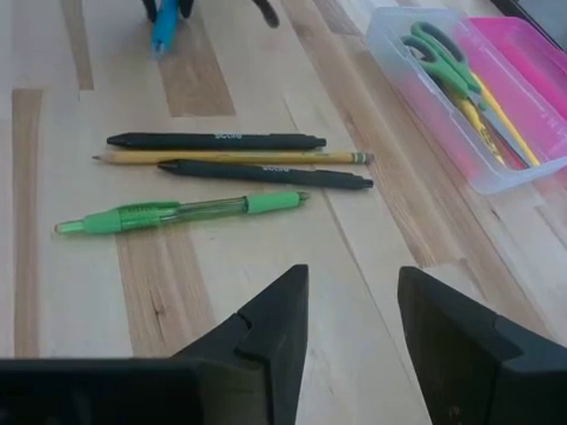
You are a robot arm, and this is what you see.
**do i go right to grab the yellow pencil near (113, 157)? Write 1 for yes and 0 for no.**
0

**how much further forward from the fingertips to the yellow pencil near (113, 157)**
About 12.9cm.

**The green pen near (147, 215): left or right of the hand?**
I'm going with left.

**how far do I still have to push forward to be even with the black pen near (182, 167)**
Roughly 13.5cm.

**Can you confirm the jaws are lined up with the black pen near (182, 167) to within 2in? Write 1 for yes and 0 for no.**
0

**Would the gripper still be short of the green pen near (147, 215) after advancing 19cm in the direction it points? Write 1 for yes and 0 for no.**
0

